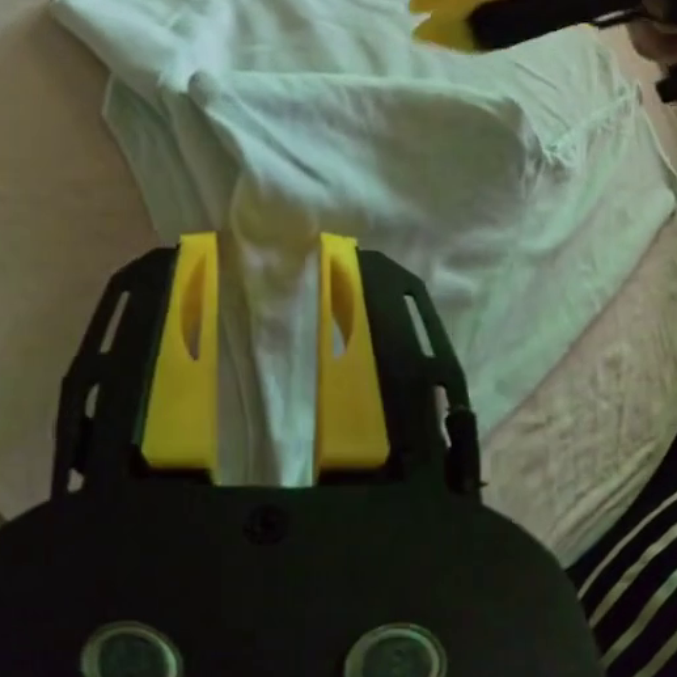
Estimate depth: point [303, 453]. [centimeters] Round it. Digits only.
16
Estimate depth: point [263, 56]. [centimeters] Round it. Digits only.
15
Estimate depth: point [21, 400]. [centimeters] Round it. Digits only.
12
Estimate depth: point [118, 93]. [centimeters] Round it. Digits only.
12
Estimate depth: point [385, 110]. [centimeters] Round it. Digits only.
15
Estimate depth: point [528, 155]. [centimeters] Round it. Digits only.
18
